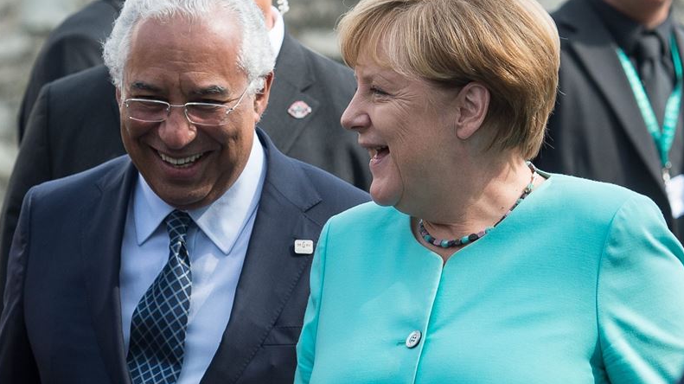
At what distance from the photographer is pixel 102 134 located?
8102 mm

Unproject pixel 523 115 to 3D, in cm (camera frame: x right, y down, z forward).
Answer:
(38, -16, 554)

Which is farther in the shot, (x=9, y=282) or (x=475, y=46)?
(x=9, y=282)

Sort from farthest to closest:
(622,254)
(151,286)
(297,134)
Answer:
(297,134)
(151,286)
(622,254)

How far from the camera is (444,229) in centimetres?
570

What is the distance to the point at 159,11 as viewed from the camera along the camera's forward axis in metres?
6.47

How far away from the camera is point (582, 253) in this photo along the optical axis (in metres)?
5.28

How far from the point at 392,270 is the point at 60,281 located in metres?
1.25

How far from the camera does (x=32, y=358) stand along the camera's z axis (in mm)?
6681

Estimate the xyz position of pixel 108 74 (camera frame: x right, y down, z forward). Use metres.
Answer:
(-0.73, -0.37, 8.30)

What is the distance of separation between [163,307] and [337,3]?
931 centimetres

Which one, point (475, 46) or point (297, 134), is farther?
point (297, 134)

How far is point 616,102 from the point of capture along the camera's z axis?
10577mm

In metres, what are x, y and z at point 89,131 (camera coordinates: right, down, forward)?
(-0.77, -0.18, 8.07)

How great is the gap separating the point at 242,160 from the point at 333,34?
892cm

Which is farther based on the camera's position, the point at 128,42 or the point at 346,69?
the point at 346,69

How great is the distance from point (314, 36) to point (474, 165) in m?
9.99

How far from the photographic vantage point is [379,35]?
18.3 ft

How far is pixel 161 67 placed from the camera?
21.0 feet

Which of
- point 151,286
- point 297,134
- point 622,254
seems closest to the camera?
point 622,254

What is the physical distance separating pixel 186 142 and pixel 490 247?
1169mm

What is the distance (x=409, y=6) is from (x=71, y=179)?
66.5 inches

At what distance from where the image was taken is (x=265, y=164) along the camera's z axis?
6957 mm
